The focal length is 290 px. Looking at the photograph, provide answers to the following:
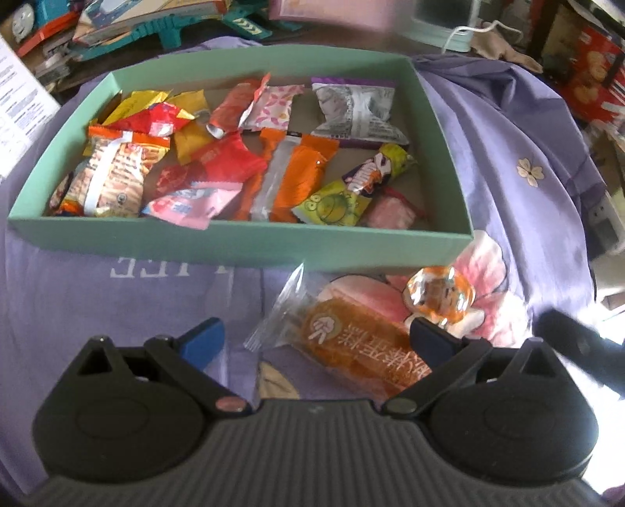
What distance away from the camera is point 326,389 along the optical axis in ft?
0.53

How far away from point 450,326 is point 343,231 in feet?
0.35

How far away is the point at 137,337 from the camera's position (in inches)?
6.77

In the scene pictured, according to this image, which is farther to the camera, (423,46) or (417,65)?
(423,46)

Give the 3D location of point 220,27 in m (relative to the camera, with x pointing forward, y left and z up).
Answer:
(0.382, 0.167, 0.394)

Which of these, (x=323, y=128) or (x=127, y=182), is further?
(x=323, y=128)

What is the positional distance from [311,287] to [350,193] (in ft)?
0.23

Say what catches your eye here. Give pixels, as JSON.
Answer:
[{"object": "clear-wrapped orange snack bar", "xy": [351, 343]}]

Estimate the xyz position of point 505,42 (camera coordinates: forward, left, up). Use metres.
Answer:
(0.418, -0.428, 0.467)

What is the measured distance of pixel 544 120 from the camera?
11.66 inches

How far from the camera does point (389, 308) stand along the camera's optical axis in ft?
0.62

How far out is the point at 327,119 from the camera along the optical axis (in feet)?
0.85

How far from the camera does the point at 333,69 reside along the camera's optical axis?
0.29 metres

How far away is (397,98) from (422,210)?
0.481ft

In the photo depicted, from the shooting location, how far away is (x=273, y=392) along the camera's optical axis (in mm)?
162

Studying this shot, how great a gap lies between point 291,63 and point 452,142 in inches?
7.90

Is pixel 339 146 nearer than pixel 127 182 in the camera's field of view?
No

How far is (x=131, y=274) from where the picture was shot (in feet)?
0.64
